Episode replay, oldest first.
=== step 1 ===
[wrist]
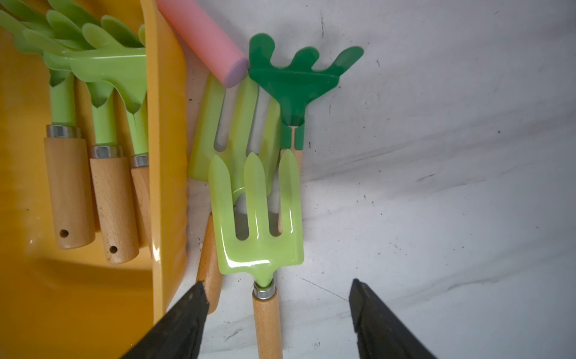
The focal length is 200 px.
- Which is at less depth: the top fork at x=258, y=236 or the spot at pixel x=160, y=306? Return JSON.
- {"result": "spot at pixel x=160, y=306"}
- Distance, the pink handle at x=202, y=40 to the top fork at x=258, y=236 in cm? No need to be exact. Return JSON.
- {"result_cm": 14}
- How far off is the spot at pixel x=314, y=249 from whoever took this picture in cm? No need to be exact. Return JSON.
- {"result_cm": 19}
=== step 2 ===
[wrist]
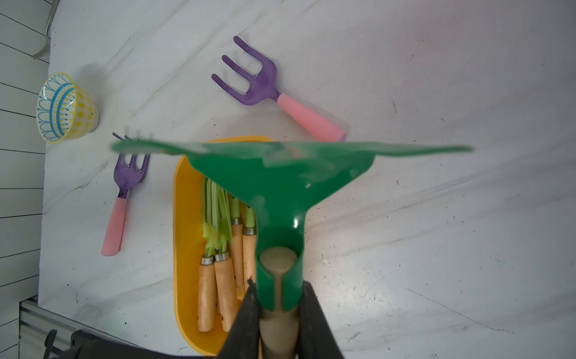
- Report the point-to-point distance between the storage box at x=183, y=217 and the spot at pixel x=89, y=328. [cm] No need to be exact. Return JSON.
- {"result_cm": 35}
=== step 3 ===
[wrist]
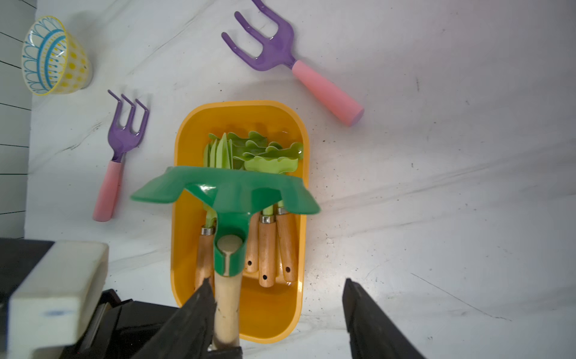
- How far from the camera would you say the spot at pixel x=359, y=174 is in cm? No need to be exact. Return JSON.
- {"result_cm": 25}
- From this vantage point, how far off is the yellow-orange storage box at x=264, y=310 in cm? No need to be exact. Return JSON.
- {"result_cm": 25}
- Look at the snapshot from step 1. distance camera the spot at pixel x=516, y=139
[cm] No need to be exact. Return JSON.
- {"result_cm": 17}
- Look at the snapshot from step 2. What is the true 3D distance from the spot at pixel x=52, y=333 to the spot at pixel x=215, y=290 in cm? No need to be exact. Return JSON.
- {"result_cm": 41}
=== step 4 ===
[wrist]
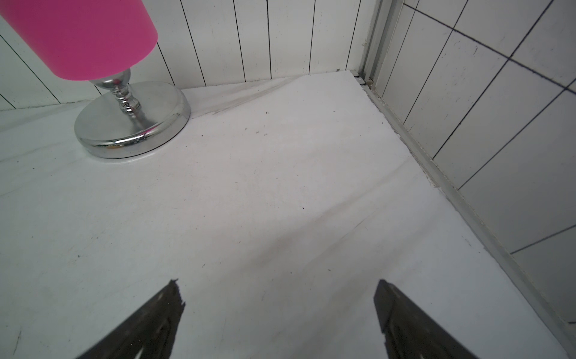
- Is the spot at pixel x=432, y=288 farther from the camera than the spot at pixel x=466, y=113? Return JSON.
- {"result": false}
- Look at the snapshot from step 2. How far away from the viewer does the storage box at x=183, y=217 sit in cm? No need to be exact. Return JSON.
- {"result_cm": 27}
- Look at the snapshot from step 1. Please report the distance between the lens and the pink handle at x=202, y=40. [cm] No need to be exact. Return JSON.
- {"result_cm": 14}
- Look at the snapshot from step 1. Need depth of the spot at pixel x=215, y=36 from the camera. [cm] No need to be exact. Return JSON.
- {"result_cm": 14}
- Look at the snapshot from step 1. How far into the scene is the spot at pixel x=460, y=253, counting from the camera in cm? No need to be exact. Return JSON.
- {"result_cm": 19}
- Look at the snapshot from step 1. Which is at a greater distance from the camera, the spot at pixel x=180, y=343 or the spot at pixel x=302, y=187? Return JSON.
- {"result": "spot at pixel x=302, y=187"}
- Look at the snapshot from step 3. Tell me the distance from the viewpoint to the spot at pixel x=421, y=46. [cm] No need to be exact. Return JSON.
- {"result_cm": 23}
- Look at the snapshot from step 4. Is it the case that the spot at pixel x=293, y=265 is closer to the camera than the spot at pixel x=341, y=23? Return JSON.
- {"result": true}
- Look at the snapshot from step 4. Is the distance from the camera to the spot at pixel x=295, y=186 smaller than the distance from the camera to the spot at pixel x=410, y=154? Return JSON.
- {"result": true}
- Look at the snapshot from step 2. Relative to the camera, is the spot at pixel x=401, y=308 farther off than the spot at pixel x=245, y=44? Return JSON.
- {"result": false}
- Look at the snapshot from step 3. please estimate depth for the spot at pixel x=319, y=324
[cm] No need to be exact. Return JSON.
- {"result_cm": 26}
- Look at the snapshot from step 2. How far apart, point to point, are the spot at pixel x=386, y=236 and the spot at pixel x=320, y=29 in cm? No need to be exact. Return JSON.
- {"result_cm": 27}
